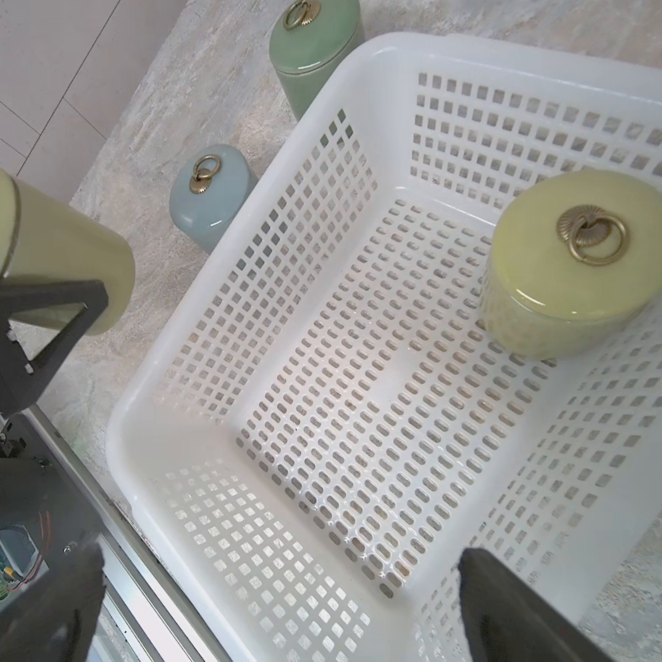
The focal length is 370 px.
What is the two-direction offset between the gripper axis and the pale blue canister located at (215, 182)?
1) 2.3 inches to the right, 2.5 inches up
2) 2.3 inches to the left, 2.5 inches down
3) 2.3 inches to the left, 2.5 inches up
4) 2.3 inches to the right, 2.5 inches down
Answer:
3
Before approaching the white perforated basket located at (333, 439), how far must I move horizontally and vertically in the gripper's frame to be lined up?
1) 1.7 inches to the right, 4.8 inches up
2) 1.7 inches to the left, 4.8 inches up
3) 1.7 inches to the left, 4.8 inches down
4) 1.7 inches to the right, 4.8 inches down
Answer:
4
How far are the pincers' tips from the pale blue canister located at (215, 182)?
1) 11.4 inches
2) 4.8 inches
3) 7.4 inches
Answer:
1
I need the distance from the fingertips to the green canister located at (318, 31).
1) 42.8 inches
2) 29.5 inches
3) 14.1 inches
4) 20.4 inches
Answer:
3
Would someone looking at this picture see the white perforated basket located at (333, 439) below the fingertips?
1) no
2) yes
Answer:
1
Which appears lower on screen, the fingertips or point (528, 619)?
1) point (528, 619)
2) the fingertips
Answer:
1
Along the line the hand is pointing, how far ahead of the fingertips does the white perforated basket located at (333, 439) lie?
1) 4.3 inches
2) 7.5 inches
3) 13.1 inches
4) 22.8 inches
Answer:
2
